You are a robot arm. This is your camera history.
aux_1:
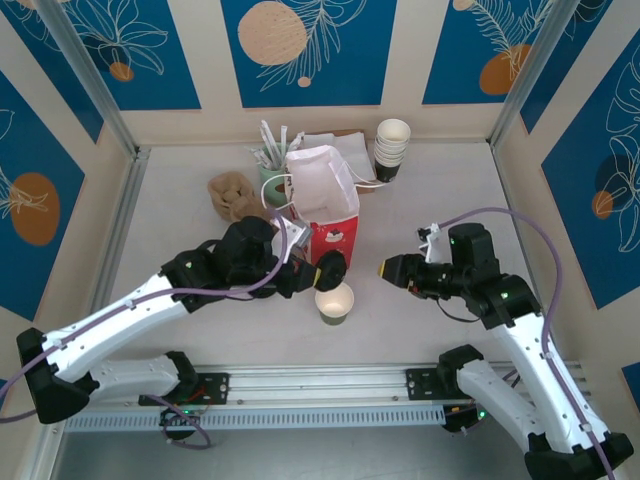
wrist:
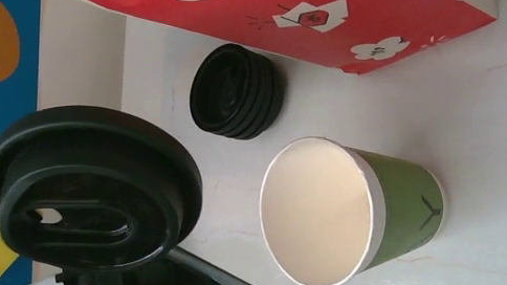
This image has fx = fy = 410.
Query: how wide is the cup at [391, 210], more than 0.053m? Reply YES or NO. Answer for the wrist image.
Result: YES
